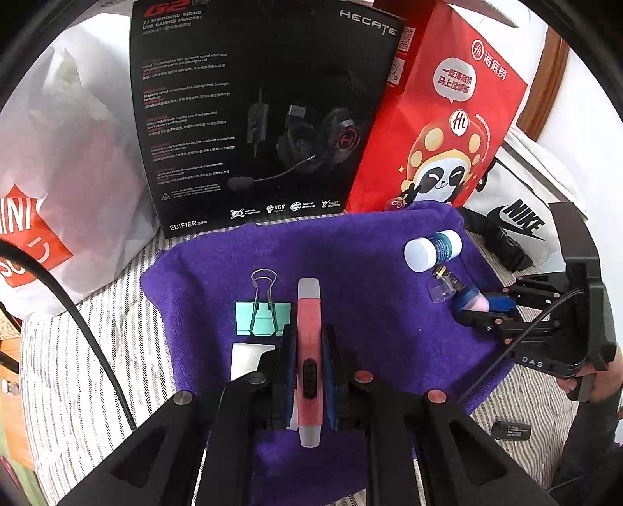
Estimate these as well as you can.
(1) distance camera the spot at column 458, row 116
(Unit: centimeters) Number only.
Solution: 18.5
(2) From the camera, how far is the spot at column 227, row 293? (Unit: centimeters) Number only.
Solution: 18.7
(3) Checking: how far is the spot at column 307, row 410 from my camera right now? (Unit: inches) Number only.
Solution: 3.9
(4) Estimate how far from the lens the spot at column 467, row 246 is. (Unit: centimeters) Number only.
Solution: 25.7
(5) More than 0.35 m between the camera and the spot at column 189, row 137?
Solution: No.
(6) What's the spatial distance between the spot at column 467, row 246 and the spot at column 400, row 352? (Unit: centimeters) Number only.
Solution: 17.5
